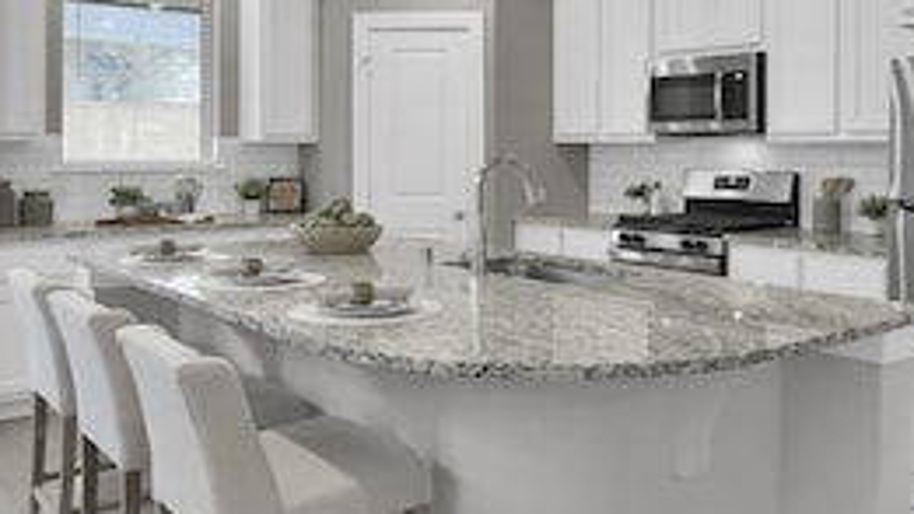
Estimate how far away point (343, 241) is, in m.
3.521
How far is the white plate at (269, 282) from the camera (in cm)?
291.4
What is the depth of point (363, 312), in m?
2.339
